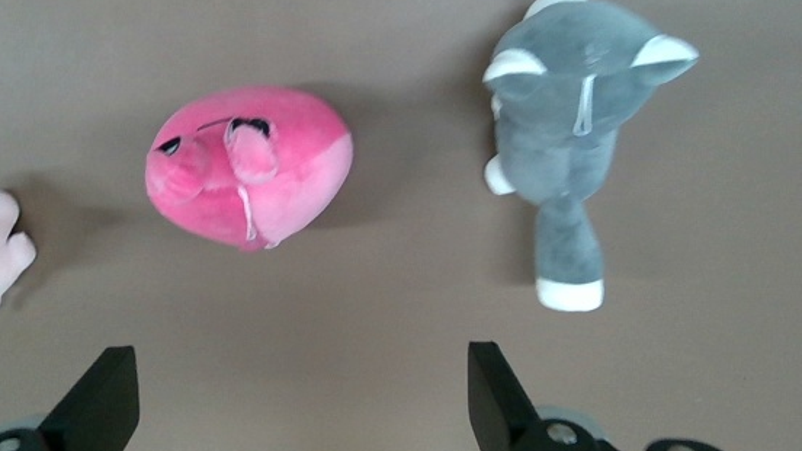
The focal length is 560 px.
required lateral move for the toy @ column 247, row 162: Left.
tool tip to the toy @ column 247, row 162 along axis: 0.25m.
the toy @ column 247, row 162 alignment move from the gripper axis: 0.05m left, 0.02m up.
